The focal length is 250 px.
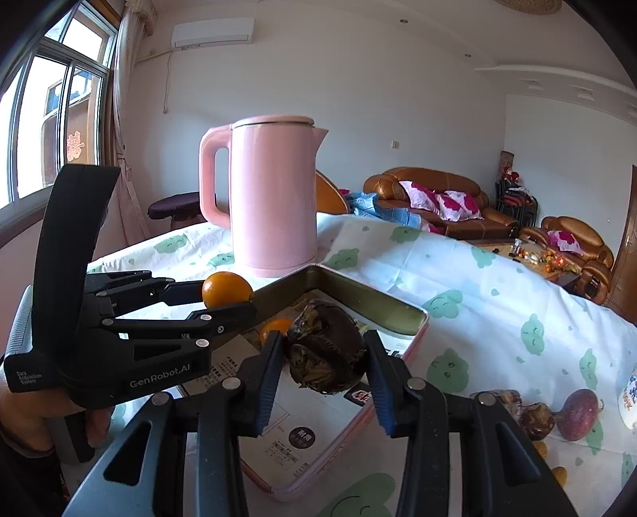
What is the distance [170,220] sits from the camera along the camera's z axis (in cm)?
197.7

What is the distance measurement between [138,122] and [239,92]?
104.4 cm

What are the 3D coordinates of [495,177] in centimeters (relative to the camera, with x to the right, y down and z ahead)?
(304.7, -168.1, 322.7)

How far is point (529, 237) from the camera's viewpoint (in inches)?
90.33

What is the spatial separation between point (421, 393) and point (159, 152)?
260.6cm

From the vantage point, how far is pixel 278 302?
0.868ft

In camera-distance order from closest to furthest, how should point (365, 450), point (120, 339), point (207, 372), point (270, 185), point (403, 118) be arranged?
point (120, 339) → point (207, 372) → point (365, 450) → point (270, 185) → point (403, 118)

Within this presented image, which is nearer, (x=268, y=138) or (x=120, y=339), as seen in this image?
(x=120, y=339)

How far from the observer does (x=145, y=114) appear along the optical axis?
1498 millimetres

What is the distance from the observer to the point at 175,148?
1794mm

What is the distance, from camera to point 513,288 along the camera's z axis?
0.271 metres

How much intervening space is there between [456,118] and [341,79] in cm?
181.0

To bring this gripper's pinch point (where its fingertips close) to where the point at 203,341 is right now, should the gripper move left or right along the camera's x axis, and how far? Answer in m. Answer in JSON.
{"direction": "left", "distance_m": 0.061}

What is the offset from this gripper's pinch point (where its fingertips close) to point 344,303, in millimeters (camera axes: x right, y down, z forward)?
(26, -2, 156)

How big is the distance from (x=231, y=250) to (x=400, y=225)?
0.304 m

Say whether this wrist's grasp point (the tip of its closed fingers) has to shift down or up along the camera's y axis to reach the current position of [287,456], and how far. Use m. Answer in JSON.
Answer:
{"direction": "down", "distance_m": 0.089}

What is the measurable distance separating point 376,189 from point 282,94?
1.400 meters

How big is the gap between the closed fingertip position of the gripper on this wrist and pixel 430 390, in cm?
7.0

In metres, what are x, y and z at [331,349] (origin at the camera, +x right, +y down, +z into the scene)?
(0.004, 0.031, 0.099)

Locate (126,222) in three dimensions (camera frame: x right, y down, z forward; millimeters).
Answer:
(-1776, -465, 1660)

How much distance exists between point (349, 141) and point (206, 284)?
264.6 centimetres

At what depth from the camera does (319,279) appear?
29.4 centimetres

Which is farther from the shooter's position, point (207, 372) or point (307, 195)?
point (307, 195)

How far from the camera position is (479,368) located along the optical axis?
200 mm

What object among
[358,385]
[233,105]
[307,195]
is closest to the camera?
[358,385]

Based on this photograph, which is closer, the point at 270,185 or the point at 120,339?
the point at 120,339

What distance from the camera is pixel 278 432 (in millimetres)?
150
